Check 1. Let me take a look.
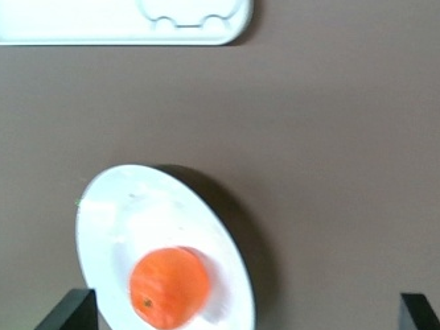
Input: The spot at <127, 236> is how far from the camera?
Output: About 554 millimeters
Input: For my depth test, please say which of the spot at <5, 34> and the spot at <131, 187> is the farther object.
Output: The spot at <5, 34>
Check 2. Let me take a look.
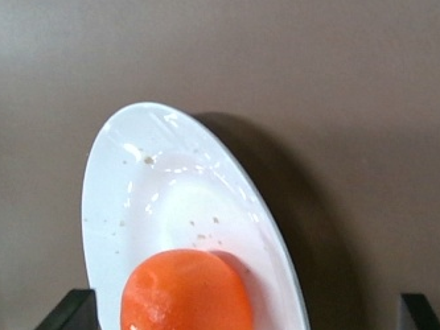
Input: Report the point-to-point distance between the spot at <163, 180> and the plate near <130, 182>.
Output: About 31 millimeters
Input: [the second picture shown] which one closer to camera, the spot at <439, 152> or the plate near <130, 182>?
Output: The spot at <439, 152>
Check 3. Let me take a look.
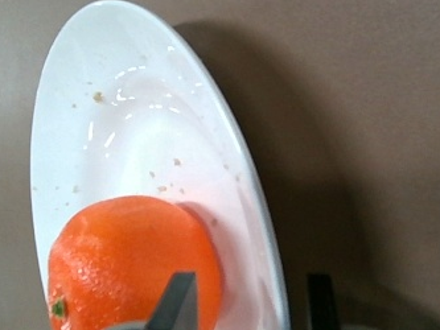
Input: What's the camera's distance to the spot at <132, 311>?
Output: About 192 millimeters
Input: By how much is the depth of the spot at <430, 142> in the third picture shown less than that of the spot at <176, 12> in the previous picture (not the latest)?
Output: 171 millimeters
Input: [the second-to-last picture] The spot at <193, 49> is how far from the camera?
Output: About 300 millimeters
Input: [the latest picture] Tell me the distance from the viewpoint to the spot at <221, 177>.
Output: About 203 millimeters
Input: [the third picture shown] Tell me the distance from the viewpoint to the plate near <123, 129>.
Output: About 263 millimeters
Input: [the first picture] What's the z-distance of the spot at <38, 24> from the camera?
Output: About 558 millimeters
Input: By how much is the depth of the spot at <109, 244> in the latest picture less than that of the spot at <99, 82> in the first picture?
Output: 334 millimeters
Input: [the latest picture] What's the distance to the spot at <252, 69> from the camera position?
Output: About 194 millimeters
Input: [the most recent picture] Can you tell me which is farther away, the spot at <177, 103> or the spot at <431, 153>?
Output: The spot at <177, 103>
